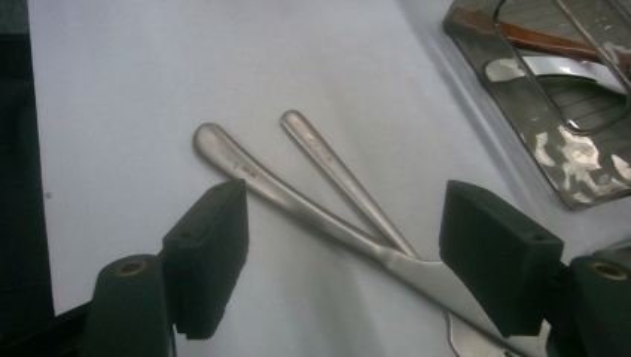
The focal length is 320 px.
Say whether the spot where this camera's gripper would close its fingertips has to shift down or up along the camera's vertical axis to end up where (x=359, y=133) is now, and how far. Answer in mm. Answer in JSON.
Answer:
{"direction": "up", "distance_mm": 35}

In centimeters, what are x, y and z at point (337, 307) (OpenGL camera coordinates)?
(1.0, -5.8, -14.8)

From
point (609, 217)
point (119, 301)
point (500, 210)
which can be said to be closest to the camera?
point (119, 301)

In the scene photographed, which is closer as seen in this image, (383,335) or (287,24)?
(383,335)

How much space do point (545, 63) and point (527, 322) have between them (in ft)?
0.615

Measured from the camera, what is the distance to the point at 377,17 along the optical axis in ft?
0.713

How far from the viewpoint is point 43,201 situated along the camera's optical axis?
14.7 centimetres

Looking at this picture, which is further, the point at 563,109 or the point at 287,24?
the point at 287,24

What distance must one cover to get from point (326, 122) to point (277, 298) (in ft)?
0.315

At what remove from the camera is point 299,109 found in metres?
0.183

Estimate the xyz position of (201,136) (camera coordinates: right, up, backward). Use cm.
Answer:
(-5.8, 2.3, -16.7)

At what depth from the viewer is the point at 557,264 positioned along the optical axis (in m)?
0.066

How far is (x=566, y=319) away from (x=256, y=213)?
124mm

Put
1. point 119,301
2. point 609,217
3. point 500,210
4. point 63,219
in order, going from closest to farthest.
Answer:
point 119,301
point 500,210
point 63,219
point 609,217

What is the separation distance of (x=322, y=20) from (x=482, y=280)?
0.612 feet

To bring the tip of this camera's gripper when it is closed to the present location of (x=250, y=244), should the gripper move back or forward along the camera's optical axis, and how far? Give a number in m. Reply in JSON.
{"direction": "forward", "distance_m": 0.040}

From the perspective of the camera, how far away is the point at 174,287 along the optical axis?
0.068 metres

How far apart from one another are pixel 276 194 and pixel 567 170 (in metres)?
0.154

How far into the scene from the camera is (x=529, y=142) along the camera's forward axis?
186 mm

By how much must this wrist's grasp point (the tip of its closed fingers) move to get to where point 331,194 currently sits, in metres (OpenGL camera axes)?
(0.000, 0.001, -0.054)

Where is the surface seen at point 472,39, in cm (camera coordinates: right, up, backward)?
(9.9, 8.8, -20.1)

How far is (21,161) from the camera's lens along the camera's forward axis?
0.500ft

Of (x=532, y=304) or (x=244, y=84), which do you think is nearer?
(x=532, y=304)

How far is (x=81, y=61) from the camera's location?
0.176m

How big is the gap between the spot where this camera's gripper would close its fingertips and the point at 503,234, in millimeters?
52

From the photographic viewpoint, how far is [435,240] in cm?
16.6

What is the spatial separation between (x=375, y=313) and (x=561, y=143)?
0.132 meters
